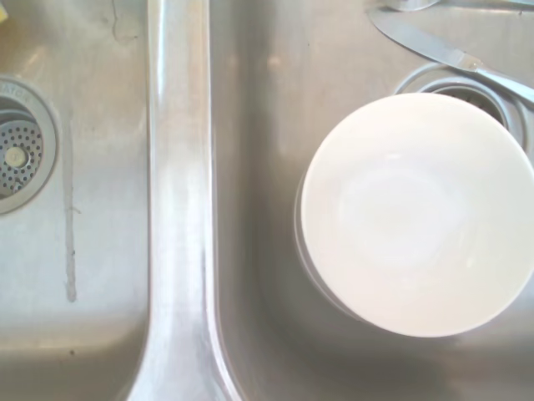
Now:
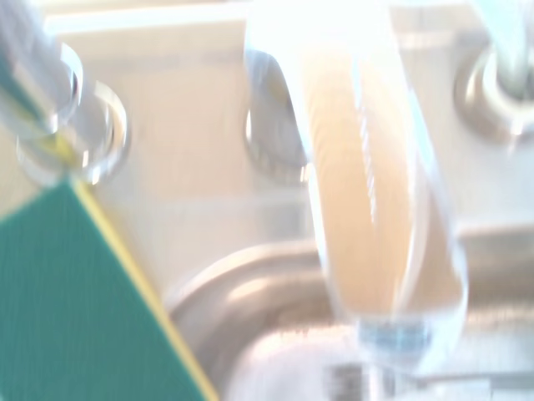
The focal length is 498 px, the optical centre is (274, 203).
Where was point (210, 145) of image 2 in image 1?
out of view
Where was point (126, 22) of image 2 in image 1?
out of view
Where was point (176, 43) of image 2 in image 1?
out of view
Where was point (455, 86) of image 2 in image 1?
out of view
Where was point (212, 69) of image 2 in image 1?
out of view
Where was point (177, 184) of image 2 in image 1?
out of view
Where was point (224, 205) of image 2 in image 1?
out of view
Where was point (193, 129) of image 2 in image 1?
out of view
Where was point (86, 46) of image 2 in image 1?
out of view
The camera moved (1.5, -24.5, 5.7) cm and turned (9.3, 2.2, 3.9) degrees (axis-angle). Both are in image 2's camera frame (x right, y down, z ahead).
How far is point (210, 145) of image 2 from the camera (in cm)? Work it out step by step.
Same point in image 1: out of view, so can't triangulate
Depth: about 35.8 cm
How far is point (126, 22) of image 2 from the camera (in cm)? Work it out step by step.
Same point in image 1: out of view, so can't triangulate
Depth: about 36.8 cm
